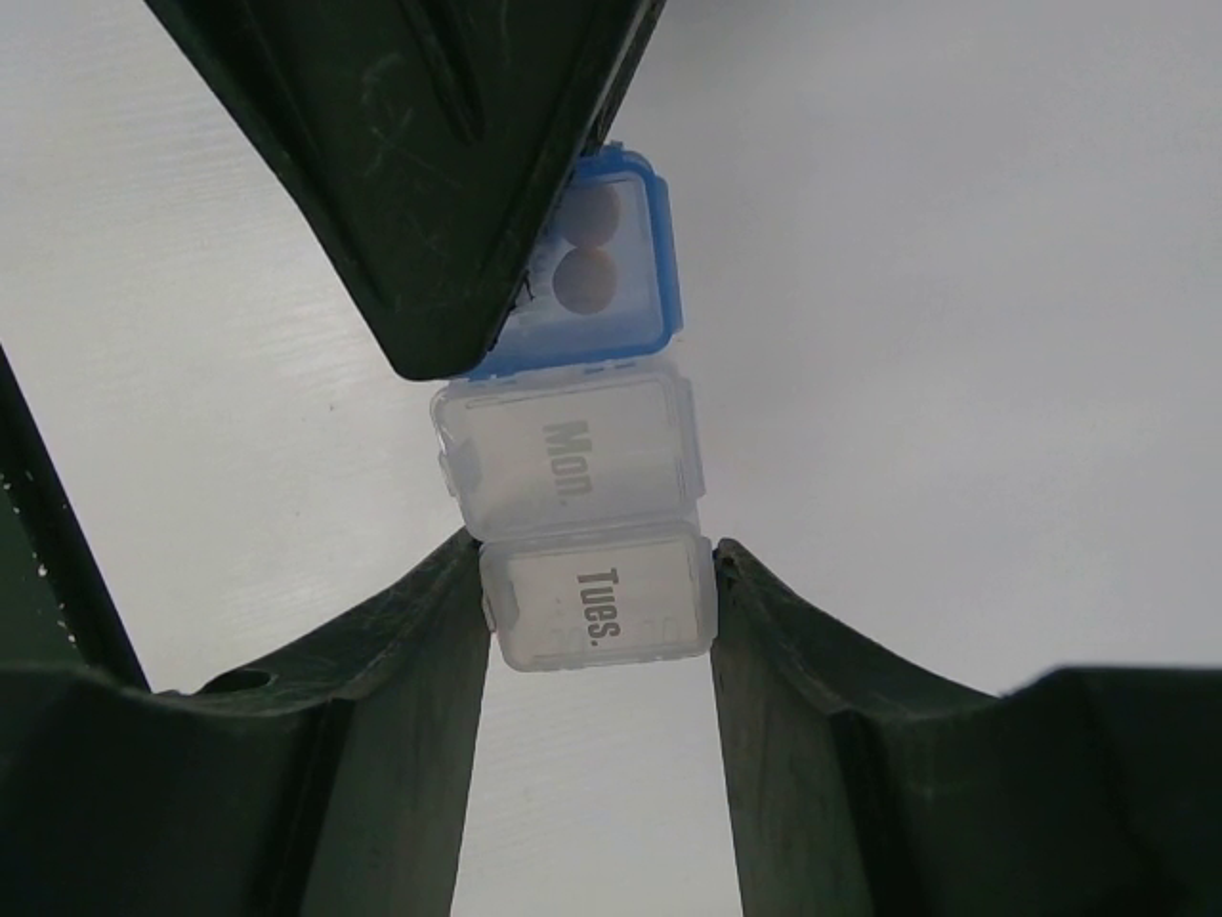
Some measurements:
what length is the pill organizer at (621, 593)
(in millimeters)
41 mm.
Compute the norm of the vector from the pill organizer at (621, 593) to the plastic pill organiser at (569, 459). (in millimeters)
24 mm
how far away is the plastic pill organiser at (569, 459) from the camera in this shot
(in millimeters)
It's about 124 mm away.
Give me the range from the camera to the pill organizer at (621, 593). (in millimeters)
Maybe 127 mm.
